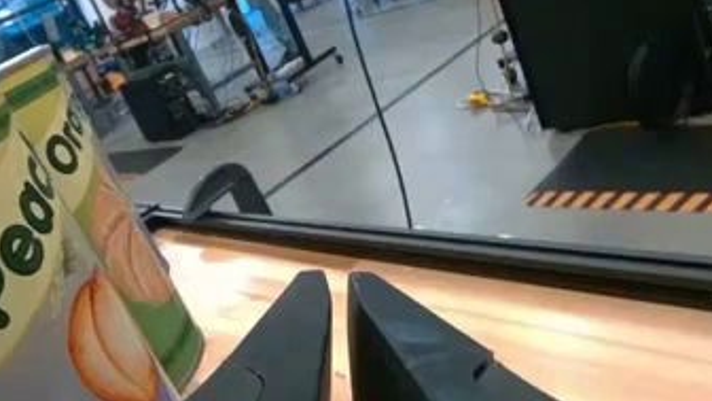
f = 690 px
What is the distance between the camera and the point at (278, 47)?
Approx. 519 cm.
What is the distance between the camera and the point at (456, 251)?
Approx. 46 cm.
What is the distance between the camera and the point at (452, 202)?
Approx. 265 cm.
